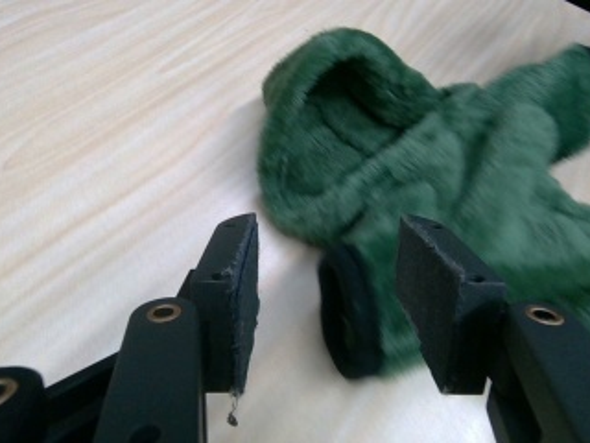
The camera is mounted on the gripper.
Q1. the spot at <270, 24> further than 50 cm from cam
Write 1 for yes and 0 for no.
A1. 0

Q2. Need depth of the dark cuff at <351, 309> from the camera. Report lengths in cm.
A2. Approx. 14.6 cm.

Q3. How far off is the spot at <327, 288> from whoever took this picture in cm?
A3. Approx. 16.0 cm.

Q4. What's the distance from my viewpoint to the spot at <242, 63> in cm?
A4. Approx. 25.3 cm.

Q5. Report the depth value at the spot at <305, 395>. Report lengths in cm.
A5. Approx. 15.6 cm.

